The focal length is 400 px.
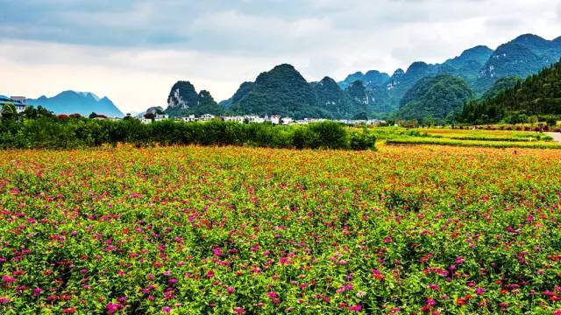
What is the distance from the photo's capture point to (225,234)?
6535 mm

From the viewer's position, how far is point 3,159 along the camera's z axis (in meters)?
15.8

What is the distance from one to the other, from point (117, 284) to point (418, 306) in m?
3.60

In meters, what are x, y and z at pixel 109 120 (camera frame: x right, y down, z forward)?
(-10.83, -2.35, 25.19)

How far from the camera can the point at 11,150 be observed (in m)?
19.6

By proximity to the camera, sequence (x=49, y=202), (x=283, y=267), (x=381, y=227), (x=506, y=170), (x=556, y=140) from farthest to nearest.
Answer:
1. (x=556, y=140)
2. (x=506, y=170)
3. (x=49, y=202)
4. (x=381, y=227)
5. (x=283, y=267)

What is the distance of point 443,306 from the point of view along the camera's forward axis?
468 centimetres

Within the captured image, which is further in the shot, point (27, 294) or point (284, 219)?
point (284, 219)

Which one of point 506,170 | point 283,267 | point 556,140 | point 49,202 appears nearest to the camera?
point 283,267

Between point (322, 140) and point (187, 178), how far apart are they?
52.4 ft

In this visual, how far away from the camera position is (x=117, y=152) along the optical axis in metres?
19.3

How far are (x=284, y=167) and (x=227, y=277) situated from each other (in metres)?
9.73

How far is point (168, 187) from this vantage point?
33.8 ft

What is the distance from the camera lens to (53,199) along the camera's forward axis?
9.09 metres

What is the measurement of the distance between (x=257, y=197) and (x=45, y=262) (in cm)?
480

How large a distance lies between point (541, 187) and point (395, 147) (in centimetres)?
2169

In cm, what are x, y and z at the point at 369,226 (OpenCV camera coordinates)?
(166, 129, 745)

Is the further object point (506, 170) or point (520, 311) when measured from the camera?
point (506, 170)

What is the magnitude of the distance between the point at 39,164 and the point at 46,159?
64.6 inches

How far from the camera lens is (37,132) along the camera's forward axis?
70.4 ft

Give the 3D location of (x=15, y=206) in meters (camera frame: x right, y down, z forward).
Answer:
(-5.40, 1.01, 8.12)

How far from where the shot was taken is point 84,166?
46.6 ft

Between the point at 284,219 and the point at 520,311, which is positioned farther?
the point at 284,219
